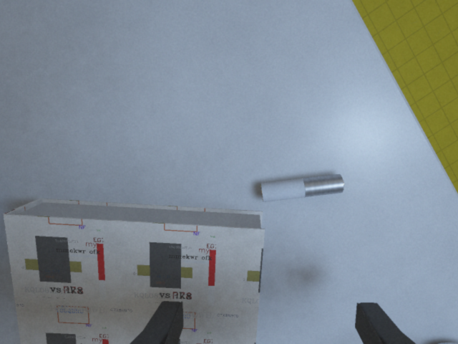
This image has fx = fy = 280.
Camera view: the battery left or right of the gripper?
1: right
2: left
1
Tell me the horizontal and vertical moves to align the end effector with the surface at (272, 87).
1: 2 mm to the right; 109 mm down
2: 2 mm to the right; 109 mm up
2
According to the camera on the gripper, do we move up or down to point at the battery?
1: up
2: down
1
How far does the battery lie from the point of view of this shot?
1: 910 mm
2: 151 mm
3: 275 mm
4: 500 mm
2
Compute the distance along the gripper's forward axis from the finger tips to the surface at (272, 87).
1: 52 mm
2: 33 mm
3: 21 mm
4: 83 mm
2
